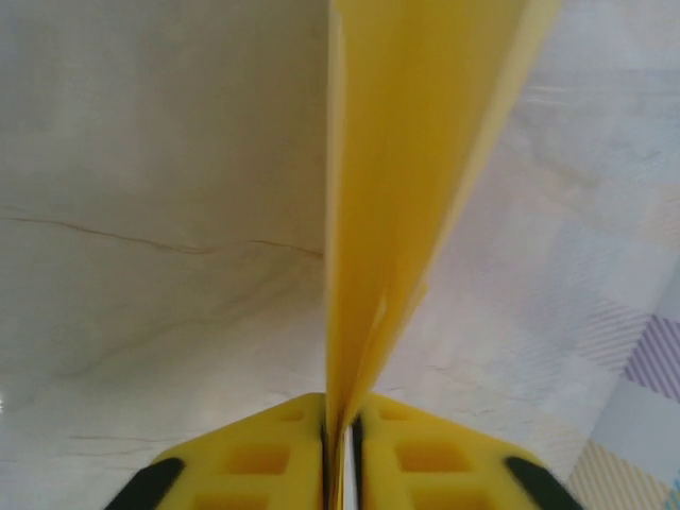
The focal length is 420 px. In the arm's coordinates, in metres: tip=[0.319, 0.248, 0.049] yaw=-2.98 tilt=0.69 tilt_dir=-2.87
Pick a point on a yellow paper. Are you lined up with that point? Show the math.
Yellow paper: at (428, 73)
Going straight down, the gripper lands at: (259, 343)
Error right in the picture ≈ 0.063 m
Error up in the picture ≈ 0.071 m
Picture right, in the arm's axes = (cos(yaw), sin(yaw)) = (cos(-2.98), sin(-2.98)) = (-0.987, -0.161)
Picture up, in the arm's axes = (-sin(yaw), cos(yaw)) = (0.161, -0.987)
Move = error right × picture right + error up × picture up = 0.063 × (-0.987, -0.161) + 0.071 × (0.161, -0.987) = (-0.051, -0.080) m
New position = tip + move = (0.319, 0.248) + (-0.051, -0.080) = (0.268, 0.168) m
Distance to move = √((-0.051)² + (-0.080)²) = 0.095 m
Lined up (within 0.02 m)? 0.095 ≥ 0.02, so no
